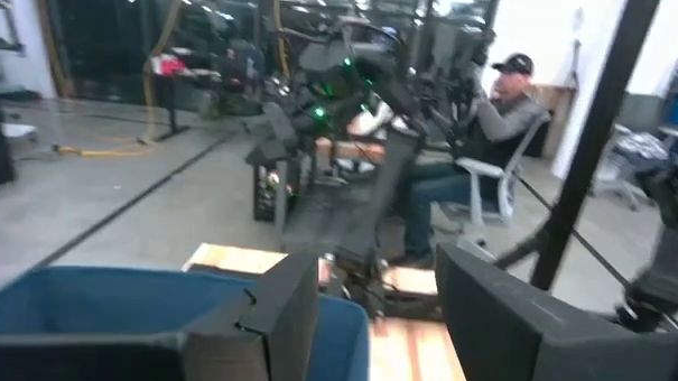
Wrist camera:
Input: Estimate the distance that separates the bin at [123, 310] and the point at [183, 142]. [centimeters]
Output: 397 centimeters
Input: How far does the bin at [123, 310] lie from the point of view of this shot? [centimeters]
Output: 43 centimeters, roughly.
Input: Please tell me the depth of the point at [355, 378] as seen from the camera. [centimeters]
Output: Roughly 36 centimeters from the viewpoint.
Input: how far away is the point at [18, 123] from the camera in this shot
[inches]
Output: It's about 154 inches away.
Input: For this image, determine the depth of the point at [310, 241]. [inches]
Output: 89 inches from the camera.
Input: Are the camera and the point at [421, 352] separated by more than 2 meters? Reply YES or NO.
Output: NO.
